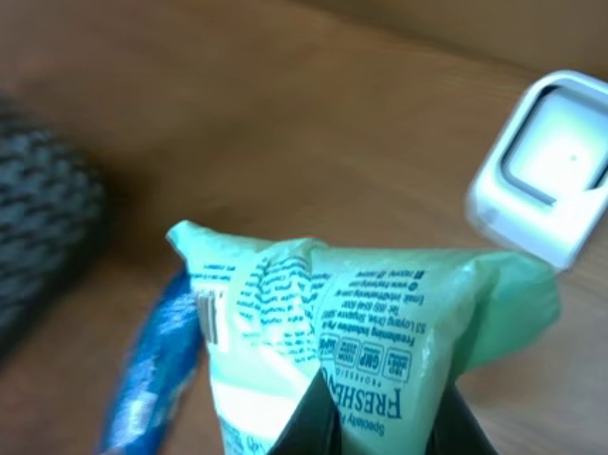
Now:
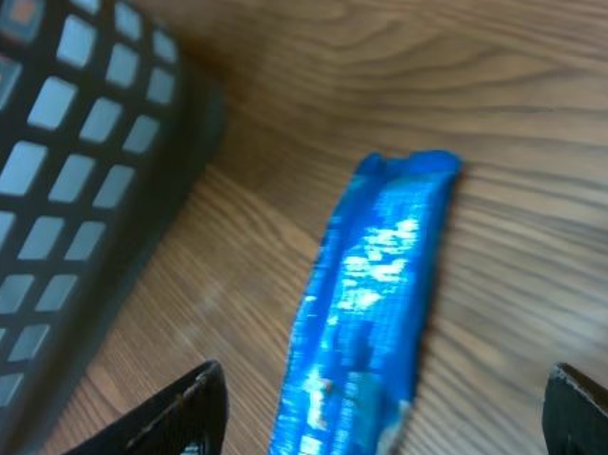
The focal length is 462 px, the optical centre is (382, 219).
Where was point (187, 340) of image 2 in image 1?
[83, 348]
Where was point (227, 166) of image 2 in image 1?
[122, 251]
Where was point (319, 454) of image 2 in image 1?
[146, 391]
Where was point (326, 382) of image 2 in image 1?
[154, 359]
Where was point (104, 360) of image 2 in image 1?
[22, 363]
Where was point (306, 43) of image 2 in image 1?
[176, 191]
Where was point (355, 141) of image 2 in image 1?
hidden
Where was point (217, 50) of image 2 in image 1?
[125, 183]
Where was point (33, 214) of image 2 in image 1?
[8, 272]
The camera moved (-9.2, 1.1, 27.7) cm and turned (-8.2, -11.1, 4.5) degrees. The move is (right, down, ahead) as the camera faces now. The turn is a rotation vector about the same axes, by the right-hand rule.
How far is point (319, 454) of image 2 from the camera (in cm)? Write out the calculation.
Match in image 1: (146, 391)
Lens distortion: small
With the camera's turn undone = (146, 391) rotated by (8.2, 11.1, -4.5) degrees = (267, 322)
Parallax in y = 322 − 454 = -132 px
Pixels from centre = 322 − 219 = 103 px
Depth = (focal length × move down − pixels from centre × move ahead) ÷ parallax = (462 × 1.1 − 103 × 27.7) ÷ (-132) = (508.2 − 2853.1) ÷ (-132) = -2344.9 ÷ (-132) = 17.8 cm
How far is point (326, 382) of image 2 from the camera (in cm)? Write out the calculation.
Match in image 1: (154, 359)
Lens distortion: small
With the camera's turn undone = (154, 359) rotated by (8.2, 11.1, -4.5) degrees = (270, 295)
Parallax in y = 295 − 382 = -87 px
Pixels from centre = 295 − 219 = 76 px
Depth = (focal length × move down − pixels from centre × move ahead) ÷ parallax = (462 × 1.1 − 76 × 27.7) ÷ (-87) = (508.2 − 2105.2) ÷ (-87) = -1597 ÷ (-87) = 18.4 cm
